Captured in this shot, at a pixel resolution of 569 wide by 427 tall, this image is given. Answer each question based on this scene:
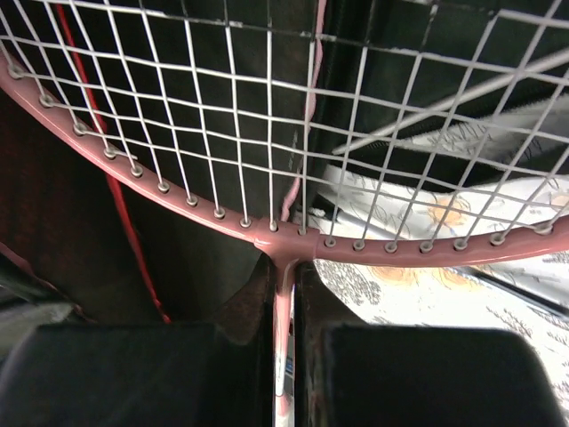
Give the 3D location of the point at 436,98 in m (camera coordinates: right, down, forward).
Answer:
(0.062, -0.049, 0.143)

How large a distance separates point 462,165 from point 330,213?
3.38 inches

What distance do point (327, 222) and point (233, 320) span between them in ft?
0.534

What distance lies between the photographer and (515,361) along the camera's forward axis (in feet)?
0.101

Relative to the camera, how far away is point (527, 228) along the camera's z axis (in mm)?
108

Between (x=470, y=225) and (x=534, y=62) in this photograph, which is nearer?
(x=534, y=62)

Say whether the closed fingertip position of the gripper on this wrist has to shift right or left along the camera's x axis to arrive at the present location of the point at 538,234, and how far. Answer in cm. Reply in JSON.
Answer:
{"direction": "right", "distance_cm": 7.8}

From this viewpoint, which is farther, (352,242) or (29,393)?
(352,242)

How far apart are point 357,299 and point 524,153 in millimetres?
154

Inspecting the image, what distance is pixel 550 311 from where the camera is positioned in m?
0.169

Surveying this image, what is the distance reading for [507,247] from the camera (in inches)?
4.27

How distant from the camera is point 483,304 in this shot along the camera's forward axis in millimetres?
192

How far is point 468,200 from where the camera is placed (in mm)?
168

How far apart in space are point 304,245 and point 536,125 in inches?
3.92

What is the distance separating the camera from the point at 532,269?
16.5 cm

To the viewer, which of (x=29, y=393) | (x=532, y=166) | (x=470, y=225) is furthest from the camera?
(x=470, y=225)

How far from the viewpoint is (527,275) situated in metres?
0.168

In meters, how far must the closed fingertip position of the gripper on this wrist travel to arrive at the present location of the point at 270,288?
0.039

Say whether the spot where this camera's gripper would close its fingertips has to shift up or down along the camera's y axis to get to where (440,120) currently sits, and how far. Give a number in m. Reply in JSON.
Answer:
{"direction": "up", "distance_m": 0.061}

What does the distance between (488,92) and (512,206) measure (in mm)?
56

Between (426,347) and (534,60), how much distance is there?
12.7 cm

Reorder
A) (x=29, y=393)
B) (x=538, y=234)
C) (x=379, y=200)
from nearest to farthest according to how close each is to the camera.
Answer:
(x=29, y=393) → (x=538, y=234) → (x=379, y=200)

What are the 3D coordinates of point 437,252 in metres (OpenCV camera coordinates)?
(0.050, 0.012, 0.116)

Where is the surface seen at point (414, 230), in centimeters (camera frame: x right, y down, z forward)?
(7.2, 0.8, 19.7)

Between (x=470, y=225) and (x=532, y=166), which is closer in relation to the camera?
(x=532, y=166)

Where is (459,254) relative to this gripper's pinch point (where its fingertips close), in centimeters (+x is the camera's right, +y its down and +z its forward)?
(5.8, -0.7, -3.5)

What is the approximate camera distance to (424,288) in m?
0.213
